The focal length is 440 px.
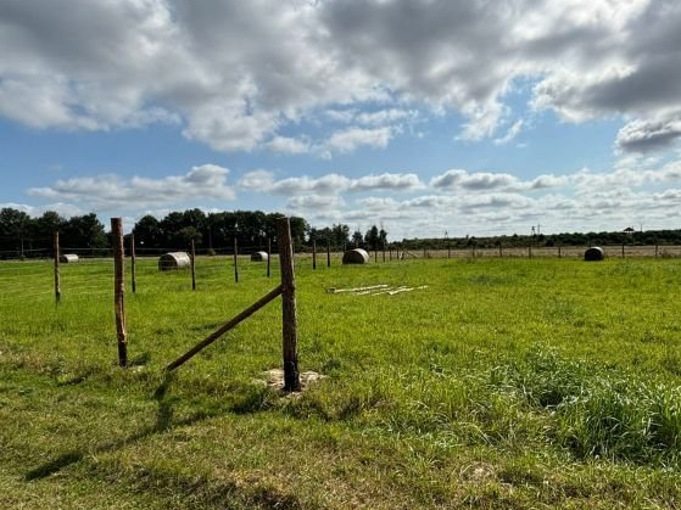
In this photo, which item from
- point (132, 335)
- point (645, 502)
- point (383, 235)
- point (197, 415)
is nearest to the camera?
point (645, 502)

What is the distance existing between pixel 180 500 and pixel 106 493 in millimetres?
754

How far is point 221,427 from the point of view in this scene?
16.9 ft

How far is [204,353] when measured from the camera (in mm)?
7980

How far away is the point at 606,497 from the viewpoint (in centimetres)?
348

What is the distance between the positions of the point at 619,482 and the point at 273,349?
18.9ft

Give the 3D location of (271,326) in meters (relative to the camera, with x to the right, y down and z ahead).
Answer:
(-1.55, 1.68, 9.96)

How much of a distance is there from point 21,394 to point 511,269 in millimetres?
22017

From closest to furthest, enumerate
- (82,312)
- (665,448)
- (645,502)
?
(645,502) → (665,448) → (82,312)

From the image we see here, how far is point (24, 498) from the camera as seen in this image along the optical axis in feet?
12.7

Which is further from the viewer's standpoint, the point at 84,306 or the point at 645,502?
the point at 84,306

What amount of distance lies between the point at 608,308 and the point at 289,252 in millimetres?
9234

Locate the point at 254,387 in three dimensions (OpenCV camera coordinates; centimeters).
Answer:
(-121, 191, 617)

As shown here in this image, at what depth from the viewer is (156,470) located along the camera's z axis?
13.7 ft

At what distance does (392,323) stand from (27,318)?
31.8ft

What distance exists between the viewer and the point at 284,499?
11.8 ft

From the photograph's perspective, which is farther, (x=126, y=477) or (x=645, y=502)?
(x=126, y=477)

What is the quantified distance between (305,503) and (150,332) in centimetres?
746

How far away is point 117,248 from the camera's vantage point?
798 centimetres

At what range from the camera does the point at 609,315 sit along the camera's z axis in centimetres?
1030

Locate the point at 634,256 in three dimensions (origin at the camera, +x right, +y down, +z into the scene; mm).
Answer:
(29161, 344, 42840)

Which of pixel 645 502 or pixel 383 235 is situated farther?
pixel 383 235

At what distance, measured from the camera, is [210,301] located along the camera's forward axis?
47.5 ft
